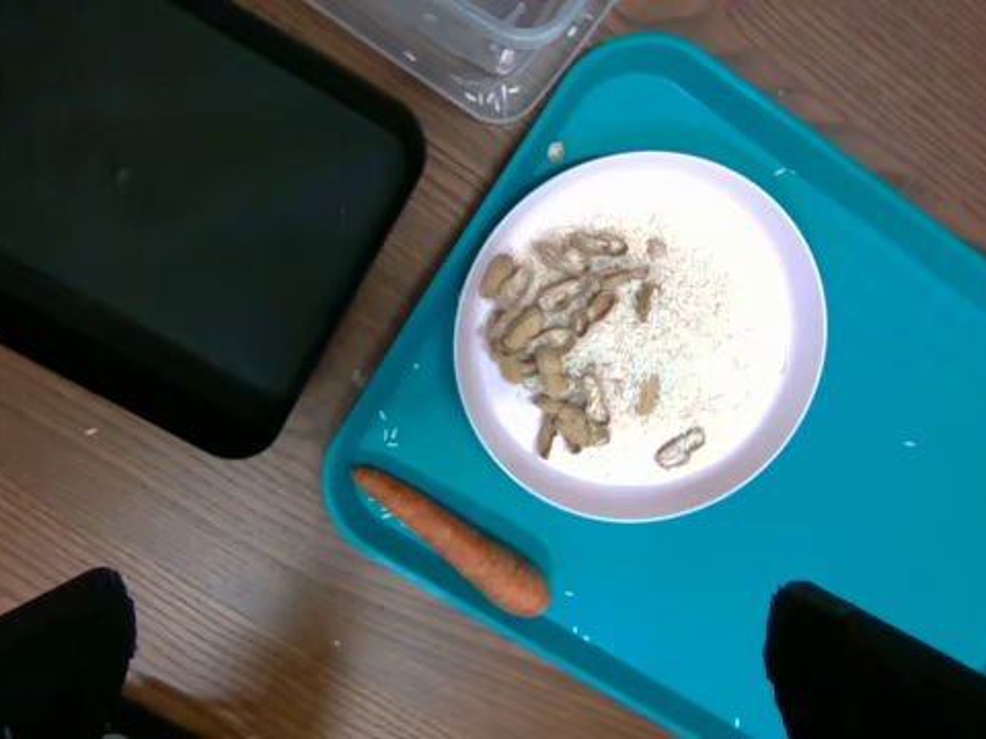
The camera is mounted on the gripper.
the white plate span across (mm): 188
straight-line distance the carrot at <494, 567> to the white plate at <699, 196> (mm): 217
